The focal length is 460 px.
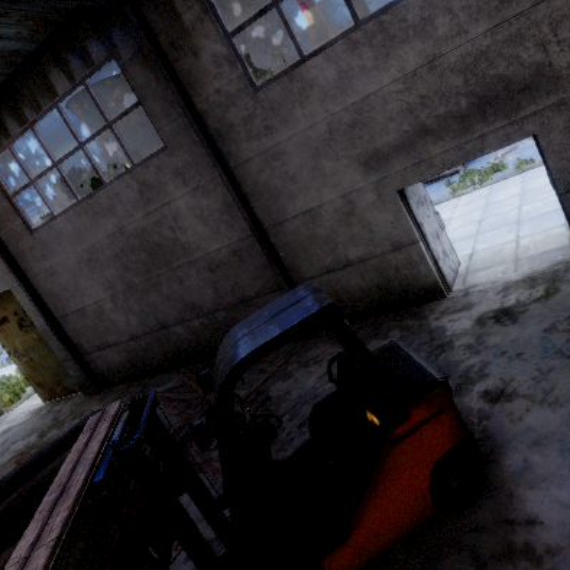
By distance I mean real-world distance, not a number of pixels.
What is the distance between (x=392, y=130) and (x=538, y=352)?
4.01 metres

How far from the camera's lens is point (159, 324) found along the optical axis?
1236 cm

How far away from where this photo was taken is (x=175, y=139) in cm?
934

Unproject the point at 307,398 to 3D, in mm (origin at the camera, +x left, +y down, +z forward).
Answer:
(-410, 1809, 7855)

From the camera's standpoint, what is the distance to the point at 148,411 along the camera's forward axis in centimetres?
443

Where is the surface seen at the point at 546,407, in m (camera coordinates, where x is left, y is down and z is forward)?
(-2.82, 1.30, 4.85)

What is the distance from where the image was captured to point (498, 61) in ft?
19.7

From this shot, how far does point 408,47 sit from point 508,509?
6056mm

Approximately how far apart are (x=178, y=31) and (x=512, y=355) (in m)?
7.69

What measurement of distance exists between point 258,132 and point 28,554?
6.74 meters

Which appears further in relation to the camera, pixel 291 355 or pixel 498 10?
pixel 291 355

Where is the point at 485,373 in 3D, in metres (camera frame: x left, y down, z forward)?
(-2.60, 1.13, 5.87)

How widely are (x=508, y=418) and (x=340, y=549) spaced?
7.36 ft

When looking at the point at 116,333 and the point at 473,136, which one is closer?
the point at 473,136

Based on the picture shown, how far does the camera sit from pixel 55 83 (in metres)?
10.1

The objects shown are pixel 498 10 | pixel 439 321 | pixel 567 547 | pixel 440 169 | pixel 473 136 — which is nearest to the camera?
pixel 567 547

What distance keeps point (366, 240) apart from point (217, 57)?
167 inches

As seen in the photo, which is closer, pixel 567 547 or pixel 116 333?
pixel 567 547

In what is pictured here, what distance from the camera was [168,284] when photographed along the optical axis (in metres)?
11.5

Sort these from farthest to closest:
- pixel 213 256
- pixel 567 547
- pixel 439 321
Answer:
pixel 213 256
pixel 439 321
pixel 567 547

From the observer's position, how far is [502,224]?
10.1m

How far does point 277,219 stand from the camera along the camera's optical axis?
9.14m

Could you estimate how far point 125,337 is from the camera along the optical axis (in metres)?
13.3
